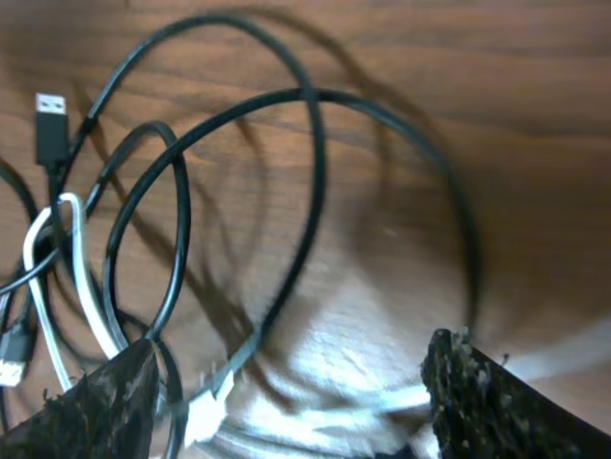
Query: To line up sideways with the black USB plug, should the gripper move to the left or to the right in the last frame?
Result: Left.
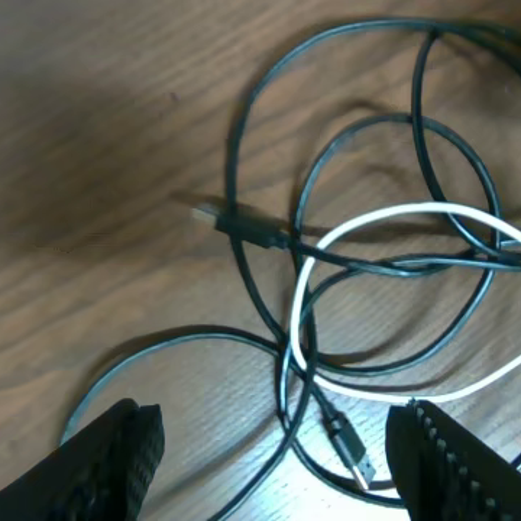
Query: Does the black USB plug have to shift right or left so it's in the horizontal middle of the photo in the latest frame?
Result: Left.
